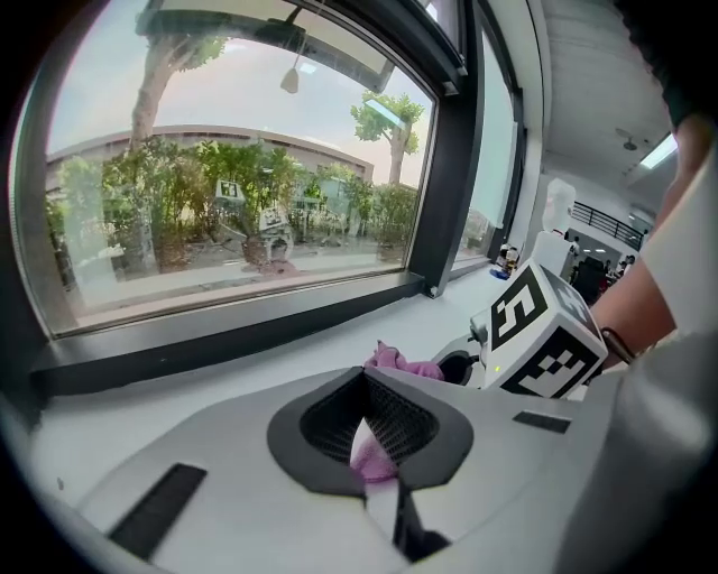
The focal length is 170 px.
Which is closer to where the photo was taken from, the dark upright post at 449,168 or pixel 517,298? pixel 517,298
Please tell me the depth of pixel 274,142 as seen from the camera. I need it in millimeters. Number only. 199
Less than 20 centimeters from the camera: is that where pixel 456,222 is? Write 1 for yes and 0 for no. 0
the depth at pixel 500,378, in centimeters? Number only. 7.3
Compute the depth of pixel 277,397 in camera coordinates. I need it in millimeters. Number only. 66
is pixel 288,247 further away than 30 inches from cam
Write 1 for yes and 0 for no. 0
